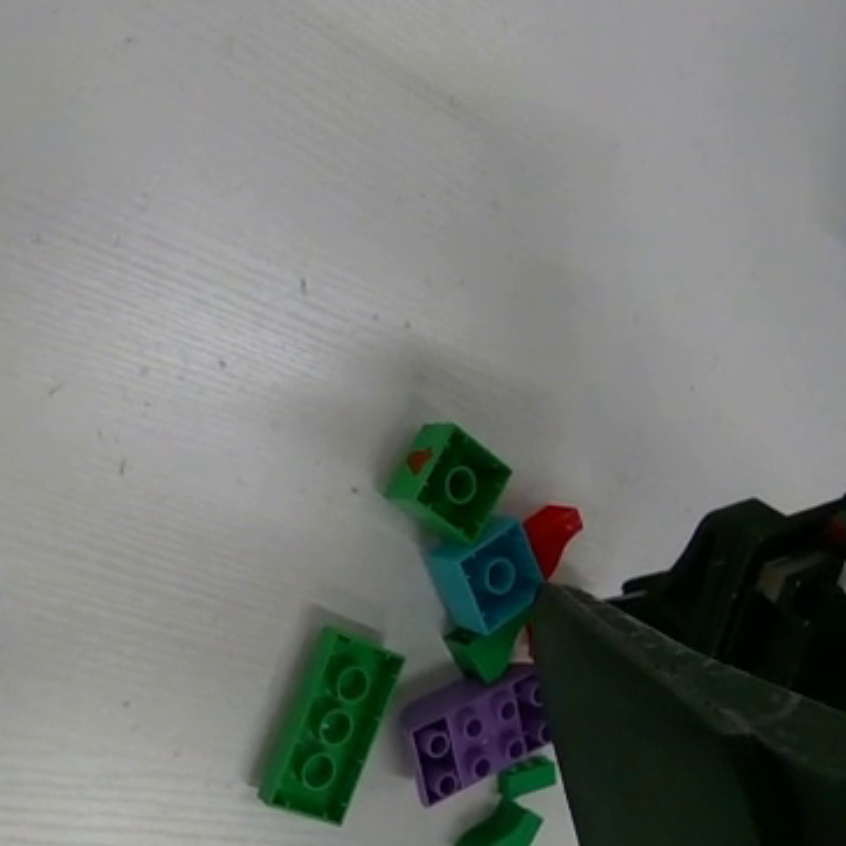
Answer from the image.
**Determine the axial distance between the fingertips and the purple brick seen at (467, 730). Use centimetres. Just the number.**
6.5

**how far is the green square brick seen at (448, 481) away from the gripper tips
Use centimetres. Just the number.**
19.1

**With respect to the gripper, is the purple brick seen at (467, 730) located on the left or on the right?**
right

